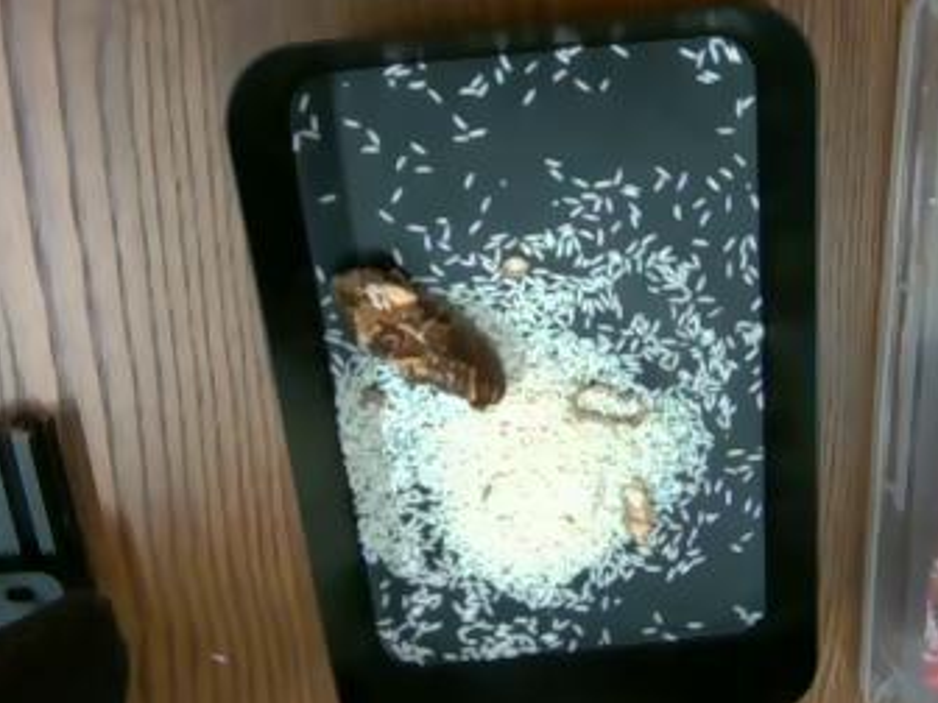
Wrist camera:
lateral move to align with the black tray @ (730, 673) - Right by 7.3 centimeters.
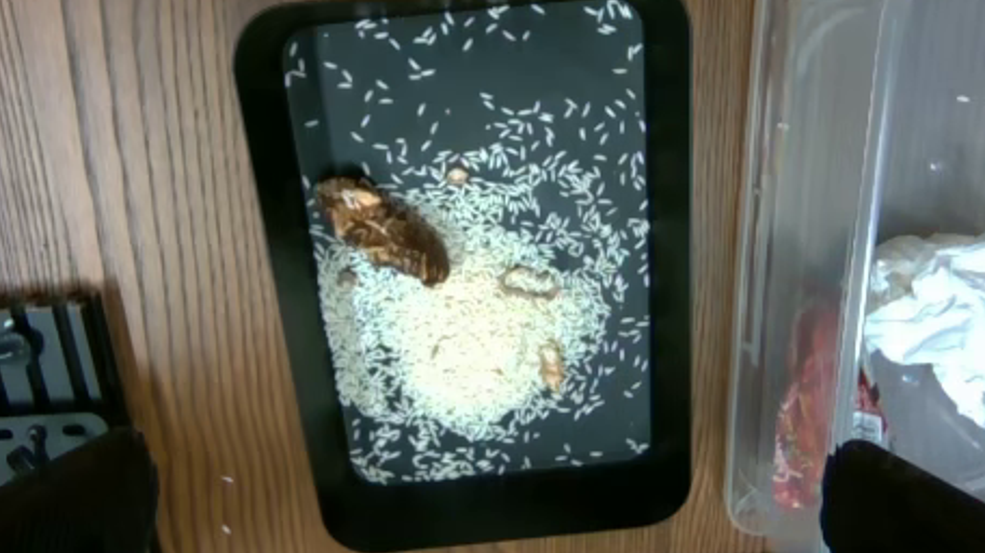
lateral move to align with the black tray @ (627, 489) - Right by 7.5 centimeters.
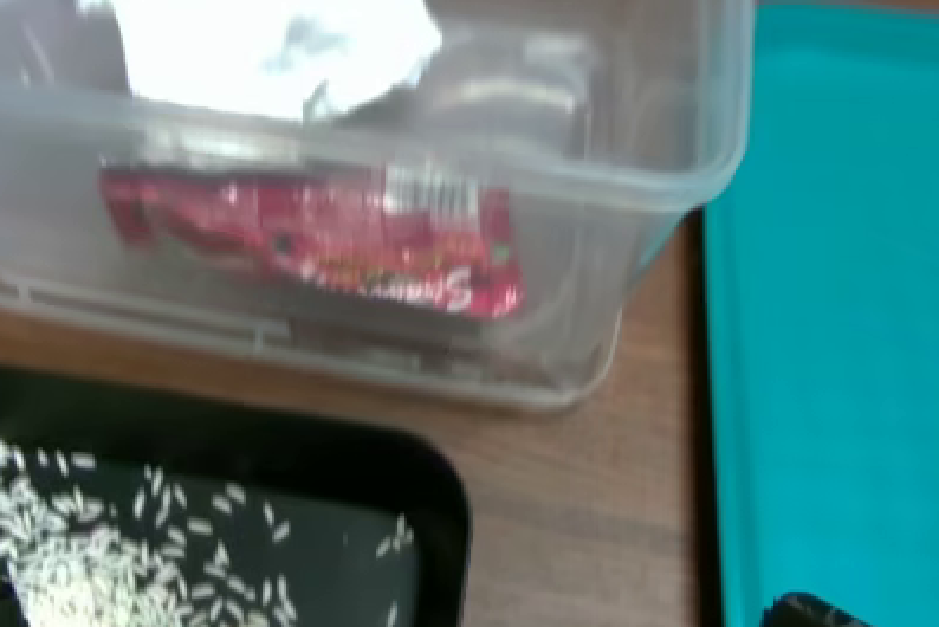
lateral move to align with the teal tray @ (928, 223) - Right by 20.5 centimeters.
